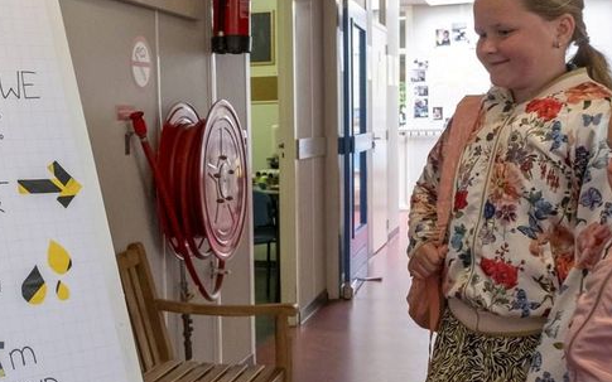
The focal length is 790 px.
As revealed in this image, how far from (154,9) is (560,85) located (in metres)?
1.72

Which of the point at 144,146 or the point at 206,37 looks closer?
the point at 144,146

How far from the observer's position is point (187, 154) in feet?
9.08

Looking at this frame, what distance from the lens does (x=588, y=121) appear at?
1417mm

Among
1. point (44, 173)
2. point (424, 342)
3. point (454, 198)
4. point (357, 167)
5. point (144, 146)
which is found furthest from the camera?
point (357, 167)

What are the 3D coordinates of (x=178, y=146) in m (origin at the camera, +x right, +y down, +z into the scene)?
(-0.46, -0.16, 2.79)

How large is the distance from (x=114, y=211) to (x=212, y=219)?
46 centimetres

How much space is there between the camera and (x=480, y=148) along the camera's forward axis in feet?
5.07

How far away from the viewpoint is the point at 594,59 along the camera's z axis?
61.1 inches

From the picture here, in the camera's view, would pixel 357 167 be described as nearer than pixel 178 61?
No

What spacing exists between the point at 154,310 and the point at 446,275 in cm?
134

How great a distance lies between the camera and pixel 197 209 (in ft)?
9.16

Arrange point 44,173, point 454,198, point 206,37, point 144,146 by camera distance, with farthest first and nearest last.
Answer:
point 206,37, point 144,146, point 454,198, point 44,173

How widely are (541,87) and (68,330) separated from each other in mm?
956

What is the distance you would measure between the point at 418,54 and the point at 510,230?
926cm

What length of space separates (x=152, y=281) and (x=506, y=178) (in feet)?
4.86

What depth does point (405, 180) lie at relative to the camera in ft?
34.2

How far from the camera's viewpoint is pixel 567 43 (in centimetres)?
150

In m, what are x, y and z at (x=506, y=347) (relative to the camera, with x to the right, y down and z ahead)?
(0.36, 0.29, 1.50)

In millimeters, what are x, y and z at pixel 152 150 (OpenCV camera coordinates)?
(-554, -145, 2773)

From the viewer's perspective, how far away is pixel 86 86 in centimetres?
236

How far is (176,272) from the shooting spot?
9.90 ft
